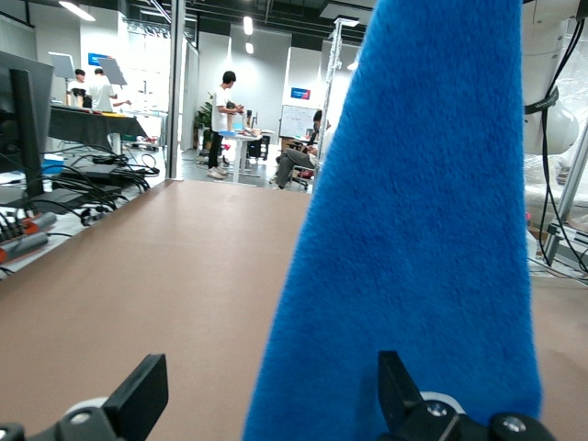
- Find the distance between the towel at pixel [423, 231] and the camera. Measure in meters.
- ~0.164 m.
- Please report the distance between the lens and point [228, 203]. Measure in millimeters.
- ~1226 mm.
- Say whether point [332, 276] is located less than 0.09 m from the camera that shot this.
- No.
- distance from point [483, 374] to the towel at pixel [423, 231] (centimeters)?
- ~7.1 cm.
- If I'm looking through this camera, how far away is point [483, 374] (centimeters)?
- ~16.1 cm.
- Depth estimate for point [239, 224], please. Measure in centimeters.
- ~99.6 cm.
